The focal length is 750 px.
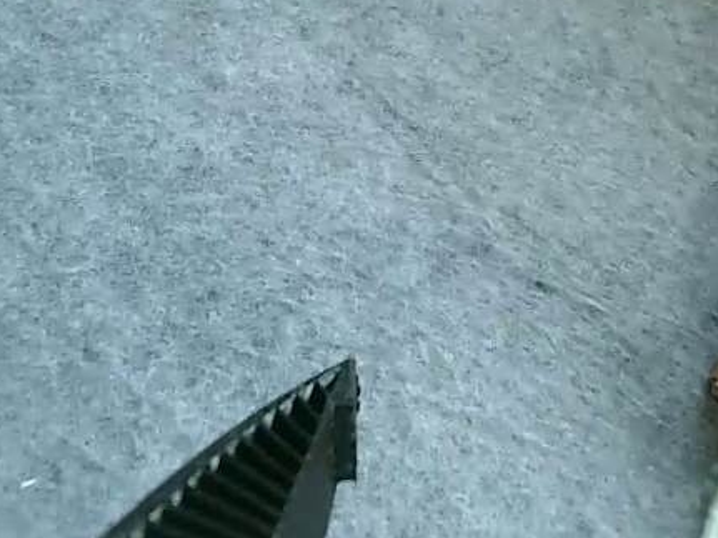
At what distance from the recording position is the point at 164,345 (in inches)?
6.89

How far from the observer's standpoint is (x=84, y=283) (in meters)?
0.175

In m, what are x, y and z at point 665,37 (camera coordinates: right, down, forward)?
(0.112, -0.084, 0.272)

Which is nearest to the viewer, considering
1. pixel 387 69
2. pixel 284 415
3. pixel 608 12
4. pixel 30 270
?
pixel 284 415

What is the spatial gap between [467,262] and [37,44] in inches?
5.00

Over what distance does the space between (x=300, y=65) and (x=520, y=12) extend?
0.280 feet

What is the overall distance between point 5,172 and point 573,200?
0.156 m

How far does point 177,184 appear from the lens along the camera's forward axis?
193 millimetres

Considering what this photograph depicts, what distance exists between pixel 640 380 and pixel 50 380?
152mm

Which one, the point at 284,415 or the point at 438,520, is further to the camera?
the point at 438,520

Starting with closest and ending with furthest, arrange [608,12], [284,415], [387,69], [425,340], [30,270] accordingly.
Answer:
[284,415], [30,270], [425,340], [387,69], [608,12]

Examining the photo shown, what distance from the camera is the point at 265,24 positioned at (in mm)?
222

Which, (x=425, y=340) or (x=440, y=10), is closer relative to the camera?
(x=425, y=340)

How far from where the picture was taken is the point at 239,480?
104mm

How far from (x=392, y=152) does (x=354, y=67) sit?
30mm

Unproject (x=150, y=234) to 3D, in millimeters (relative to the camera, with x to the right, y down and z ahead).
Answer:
(-51, -9, 185)

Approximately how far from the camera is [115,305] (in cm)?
17.6

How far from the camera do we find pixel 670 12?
279 mm

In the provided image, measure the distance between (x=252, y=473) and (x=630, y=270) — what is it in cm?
15.5

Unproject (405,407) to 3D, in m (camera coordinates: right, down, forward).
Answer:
(0.012, 0.034, 0.185)

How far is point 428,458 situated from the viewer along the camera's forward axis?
0.596 feet

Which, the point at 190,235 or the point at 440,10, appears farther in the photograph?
the point at 440,10

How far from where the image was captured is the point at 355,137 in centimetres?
21.5
